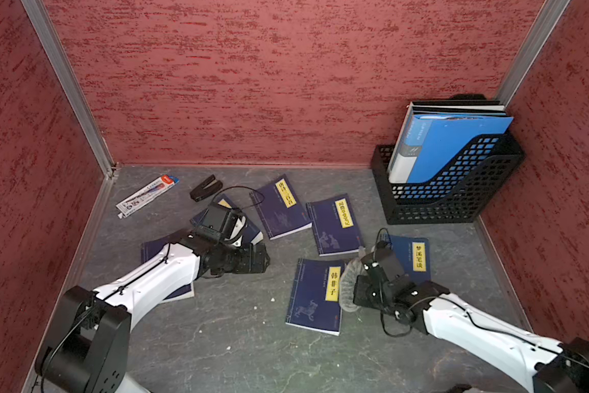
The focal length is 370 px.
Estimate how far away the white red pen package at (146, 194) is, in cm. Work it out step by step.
Edges: (117, 212), (174, 175)
Real size ≈ 20.6 cm
Size in the image = √((174 − 117)² + (212 − 175)²) = 68 px
Depth = focal length × real size ÷ size in the image = 370 × 20.6 ÷ 68 = 112.1 cm
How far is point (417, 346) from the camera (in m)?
0.874
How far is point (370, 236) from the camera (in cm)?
106.9
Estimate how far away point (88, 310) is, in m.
0.488
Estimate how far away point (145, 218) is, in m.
1.099
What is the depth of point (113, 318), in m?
0.449
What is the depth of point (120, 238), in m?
1.057
